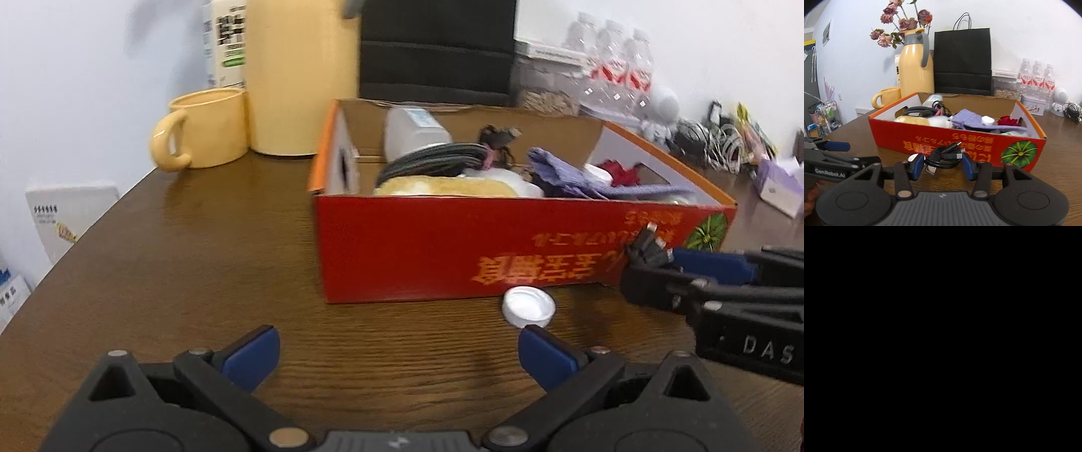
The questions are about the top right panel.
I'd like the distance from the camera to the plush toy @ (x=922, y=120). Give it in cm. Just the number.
24.8
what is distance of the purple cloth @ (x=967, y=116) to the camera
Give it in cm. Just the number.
26.4
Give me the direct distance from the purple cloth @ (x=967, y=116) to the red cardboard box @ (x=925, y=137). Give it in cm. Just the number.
10.5
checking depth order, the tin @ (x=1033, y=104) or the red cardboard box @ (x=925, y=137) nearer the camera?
red cardboard box
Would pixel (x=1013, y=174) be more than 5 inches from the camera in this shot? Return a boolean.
false
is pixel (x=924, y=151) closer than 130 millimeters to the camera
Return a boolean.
false
